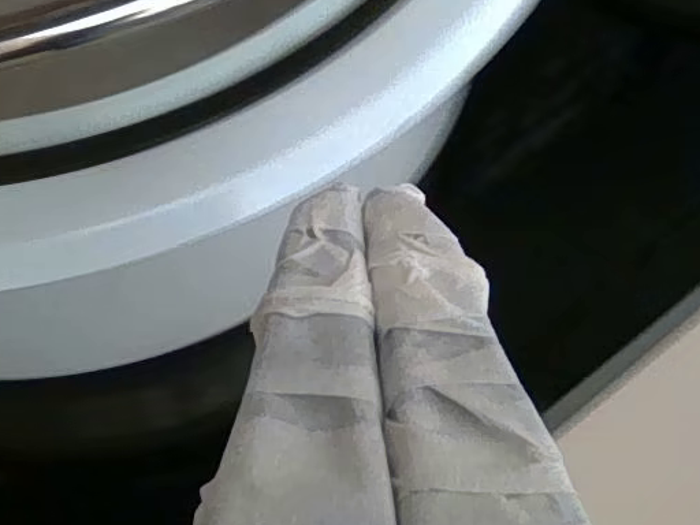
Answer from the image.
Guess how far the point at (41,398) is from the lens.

28.0 cm

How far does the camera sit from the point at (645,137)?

34.0 cm

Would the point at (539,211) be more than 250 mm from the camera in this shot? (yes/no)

Yes

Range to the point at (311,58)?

19.7 cm

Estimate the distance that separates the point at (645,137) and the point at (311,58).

18.6 cm

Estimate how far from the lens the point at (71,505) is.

26.8 cm

